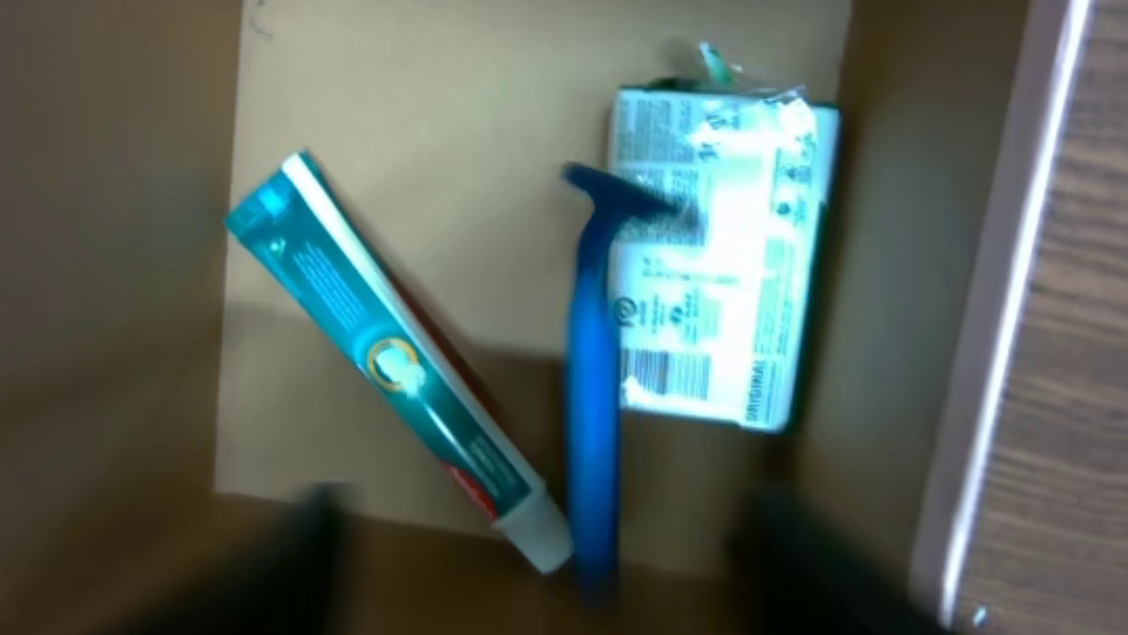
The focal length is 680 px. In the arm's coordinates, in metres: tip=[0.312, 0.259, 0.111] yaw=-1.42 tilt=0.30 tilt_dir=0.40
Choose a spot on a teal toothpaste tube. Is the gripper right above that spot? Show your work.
Teal toothpaste tube: at (292, 225)
Spot straight below the gripper: (561, 363)
Offset right in the image ≈ -0.082 m
Offset up in the image ≈ 0.034 m
Image right, in the arm's axes = (cos(yaw), sin(yaw)) = (cos(-1.42), sin(-1.42)) = (0.150, -0.989)
Image up, in the arm's axes = (-sin(yaw), cos(yaw)) = (0.989, 0.150)
Move = offset right × image right + offset up × image up = -0.082 × (0.150, -0.989) + 0.034 × (0.989, 0.150) = (0.021, 0.086) m
New position = tip + move = (0.312, 0.259) + (0.021, 0.086) = (0.333, 0.345) m
Length of the move = √(0.021² + 0.086²) = 0.089 m
Lined up (within 0.02 m)? 0.089 ≥ 0.02, so no
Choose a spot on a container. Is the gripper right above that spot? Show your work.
Container: at (152, 42)
Spot straight below the gripper: (561, 363)
Offset right in the image ≈ -0.103 m
Offset up in the image ≈ 0.080 m
Image right, in the arm's axes = (cos(yaw), sin(yaw)) = (cos(-1.42), sin(-1.42)) = (0.150, -0.989)
Image up, in the arm's axes = (-sin(yaw), cos(yaw)) = (0.989, 0.150)
Move = offset right × image right + offset up × image up = -0.103 × (0.150, -0.989) + 0.080 × (0.989, 0.150) = (0.064, 0.114) m
New position = tip + move = (0.312, 0.259) + (0.064, 0.114) = (0.376, 0.373) m
Length of the move = √(0.064² + 0.114²) = 0.131 m
Lined up (within 0.02 m)? 0.131 ≥ 0.02, so no
